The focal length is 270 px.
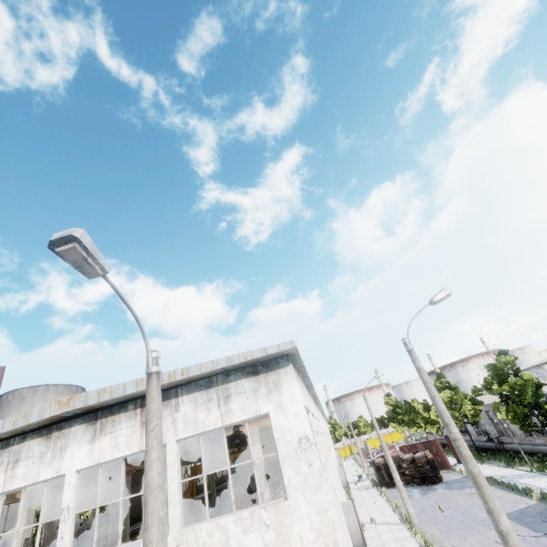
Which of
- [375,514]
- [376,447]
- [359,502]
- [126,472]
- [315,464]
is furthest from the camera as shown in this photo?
[376,447]

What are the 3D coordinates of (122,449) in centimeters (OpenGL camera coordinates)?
(-582, -681, -1055)

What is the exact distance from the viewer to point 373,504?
27.2m

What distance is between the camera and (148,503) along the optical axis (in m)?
4.12

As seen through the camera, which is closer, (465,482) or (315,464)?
(315,464)

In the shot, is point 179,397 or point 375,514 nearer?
point 179,397

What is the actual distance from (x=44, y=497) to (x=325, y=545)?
34.4ft

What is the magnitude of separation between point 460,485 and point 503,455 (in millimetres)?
8449

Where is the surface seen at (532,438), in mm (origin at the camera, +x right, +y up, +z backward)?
(28097, -17821, -29625)

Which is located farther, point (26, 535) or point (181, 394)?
point (26, 535)

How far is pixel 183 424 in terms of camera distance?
418 inches

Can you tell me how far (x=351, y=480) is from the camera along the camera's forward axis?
42.4 meters

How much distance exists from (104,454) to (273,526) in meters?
6.91

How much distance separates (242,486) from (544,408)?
49.5 m

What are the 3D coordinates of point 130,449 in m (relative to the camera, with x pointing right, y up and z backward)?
(-5.50, -6.75, -10.52)

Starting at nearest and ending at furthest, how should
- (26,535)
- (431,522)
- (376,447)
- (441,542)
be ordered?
(26,535) < (441,542) < (431,522) < (376,447)

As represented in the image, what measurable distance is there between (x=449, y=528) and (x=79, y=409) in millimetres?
22913

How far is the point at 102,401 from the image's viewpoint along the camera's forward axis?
36.2ft

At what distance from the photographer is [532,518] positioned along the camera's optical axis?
1577 cm

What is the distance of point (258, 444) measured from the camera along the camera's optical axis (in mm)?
13562

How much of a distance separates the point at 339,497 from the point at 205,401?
37.6ft

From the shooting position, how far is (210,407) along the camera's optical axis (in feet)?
35.2

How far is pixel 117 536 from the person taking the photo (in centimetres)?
1988
